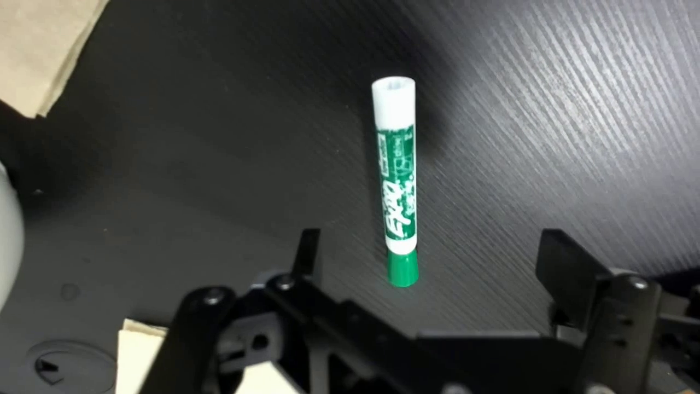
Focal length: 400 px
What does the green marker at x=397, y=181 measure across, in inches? 0.7 inches wide.
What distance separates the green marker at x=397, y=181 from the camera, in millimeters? That's 187 millimeters.
